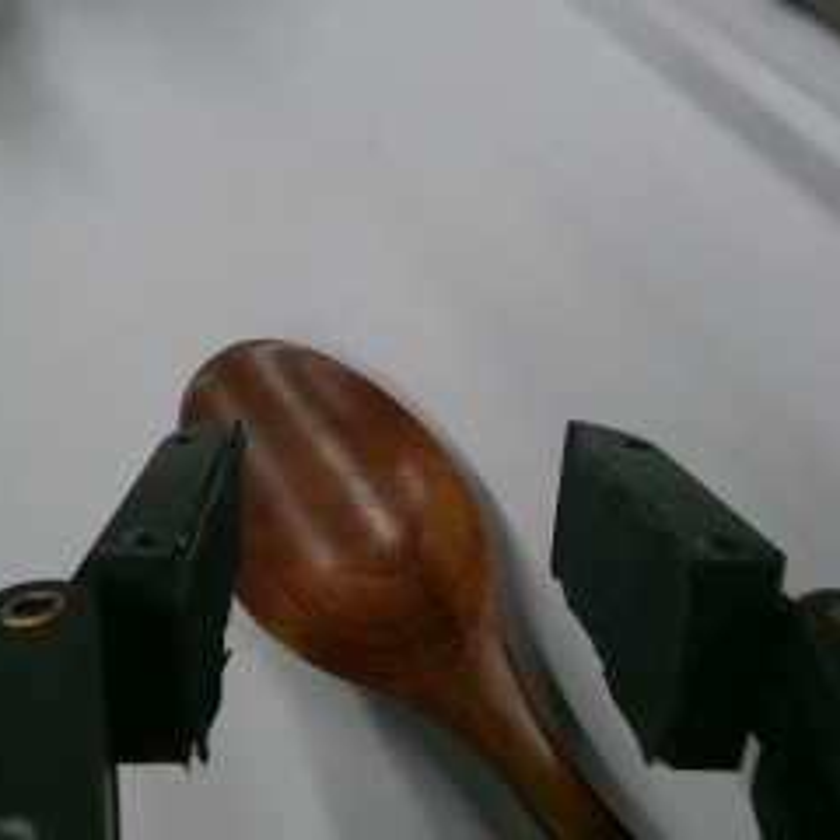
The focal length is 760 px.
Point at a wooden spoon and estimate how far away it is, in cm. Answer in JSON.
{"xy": [355, 526], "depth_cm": 10.3}
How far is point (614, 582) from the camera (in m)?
0.079
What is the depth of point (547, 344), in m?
0.141
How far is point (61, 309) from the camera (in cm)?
17.5
